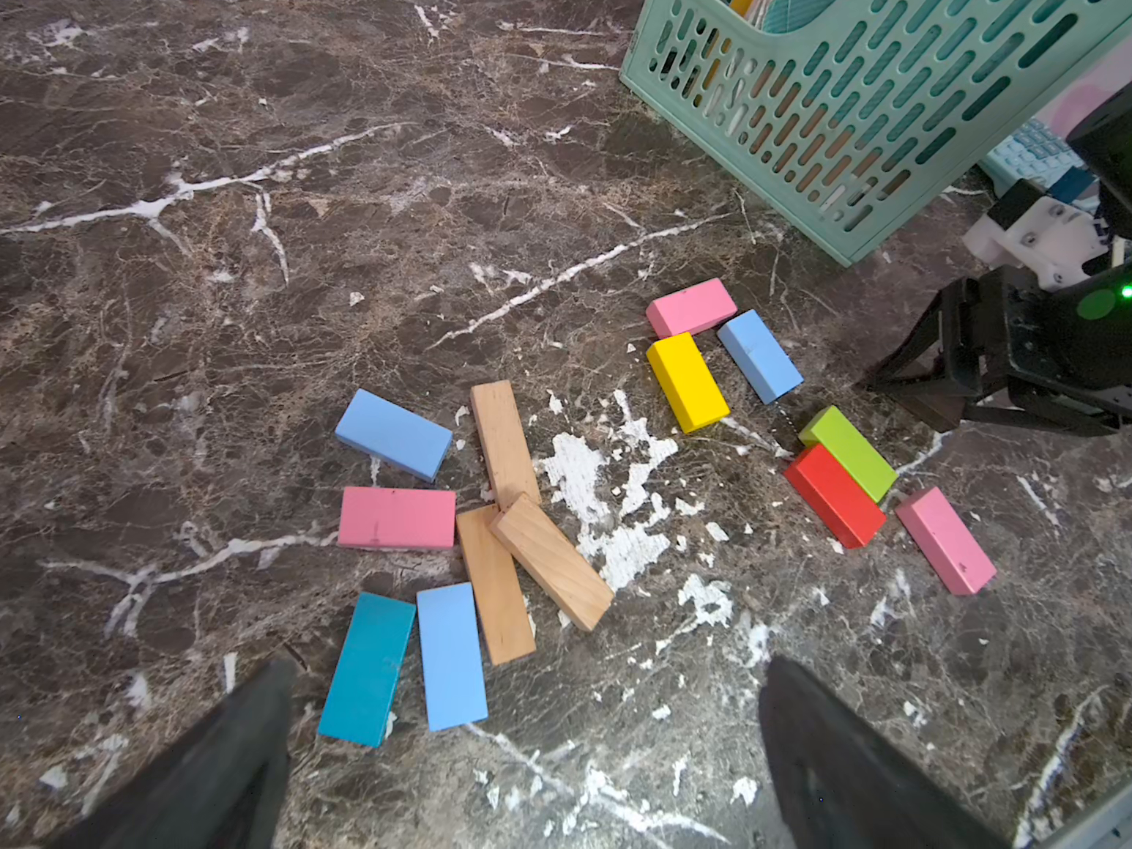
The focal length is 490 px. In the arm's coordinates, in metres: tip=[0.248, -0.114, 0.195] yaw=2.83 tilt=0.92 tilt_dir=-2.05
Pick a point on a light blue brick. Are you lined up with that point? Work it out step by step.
Light blue brick: pixel (451, 654)
Spot straight below the gripper: (456, 664)
Offset right in the image ≈ -0.002 m
Offset up in the image ≈ 0.004 m
Image right, in the arm's axes = (cos(yaw), sin(yaw)) = (cos(2.83), sin(2.83)) = (-0.952, 0.307)
Image up, in the arm's axes = (-sin(yaw), cos(yaw)) = (-0.307, -0.952)
Move = offset right · image right + offset up · image up = -0.002 · (-0.952, 0.307) + 0.004 · (-0.307, -0.952) = (0.001, -0.004) m
Target = tip + move = (0.248, -0.114) + (0.001, -0.004) = (0.249, -0.118) m
Distance to move = √(0.001² + (-0.004)²) = 0.004 m
Lined up (within 0.02 m)? 0.004 < 0.02, so yes
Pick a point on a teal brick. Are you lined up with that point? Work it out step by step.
Teal brick: pixel (367, 665)
Spot straight below the gripper: (456, 664)
Offset right in the image ≈ -0.042 m
Offset up in the image ≈ 0.000 m
Image right, in the arm's axes = (cos(yaw), sin(yaw)) = (cos(2.83), sin(2.83)) = (-0.952, 0.307)
Image up, in the arm's axes = (-sin(yaw), cos(yaw)) = (-0.307, -0.952)
Move = offset right · image right + offset up · image up = -0.042 · (-0.952, 0.307) + 0.000 · (-0.307, -0.952) = (0.040, -0.013) m
Target = tip + move = (0.248, -0.114) + (0.040, -0.013) = (0.288, -0.127) m
Distance to move = √(0.040² + (-0.013)²) = 0.042 m
Lined up (within 0.02 m)? 0.042 ≥ 0.02, so no
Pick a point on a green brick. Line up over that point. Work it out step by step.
Green brick: pixel (847, 453)
Spot straight below the gripper: (456, 664)
Offset right in the image ≈ 0.254 m
Offset up in the image ≈ 0.117 m
Image right, in the arm's axes = (cos(yaw), sin(yaw)) = (cos(2.83), sin(2.83)) = (-0.952, 0.307)
Image up, in the arm's axes = (-sin(yaw), cos(yaw)) = (-0.307, -0.952)
Move = offset right · image right + offset up · image up = 0.254 · (-0.952, 0.307) + 0.117 · (-0.307, -0.952) = (-0.278, -0.033) m
Target = tip + move = (0.248, -0.114) + (-0.278, -0.033) = (-0.030, -0.147) m
Distance to move = √((-0.278)² + (-0.033)²) = 0.280 m
Lined up before moving (within 0.02 m)? 0.280 ≥ 0.02, so no
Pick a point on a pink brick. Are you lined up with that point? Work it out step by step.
Pink brick: pixel (689, 306)
Spot straight below the gripper: (456, 664)
Offset right in the image ≈ 0.153 m
Offset up in the image ≈ 0.215 m
Image right, in the arm's axes = (cos(yaw), sin(yaw)) = (cos(2.83), sin(2.83)) = (-0.952, 0.307)
Image up, in the arm's axes = (-sin(yaw), cos(yaw)) = (-0.307, -0.952)
Move = offset right · image right + offset up · image up = 0.153 · (-0.952, 0.307) + 0.215 · (-0.307, -0.952) = (-0.212, -0.158) m
Target = tip + move = (0.248, -0.114) + (-0.212, -0.158) = (0.036, -0.272) m
Distance to move = √((-0.212)² + (-0.158)²) = 0.264 m
Lined up (within 0.02 m)? 0.264 ≥ 0.02, so no
